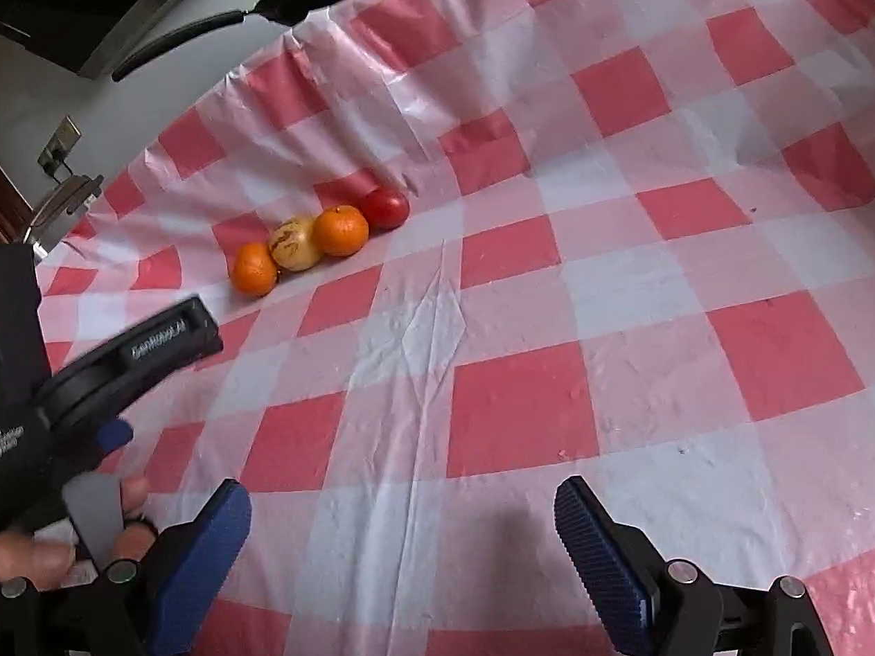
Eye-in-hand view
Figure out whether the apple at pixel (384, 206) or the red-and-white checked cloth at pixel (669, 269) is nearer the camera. the red-and-white checked cloth
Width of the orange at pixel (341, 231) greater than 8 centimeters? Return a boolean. false
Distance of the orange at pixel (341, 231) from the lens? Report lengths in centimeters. 30.0 centimeters
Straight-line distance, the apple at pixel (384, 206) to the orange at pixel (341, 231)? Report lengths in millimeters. 38 millimeters
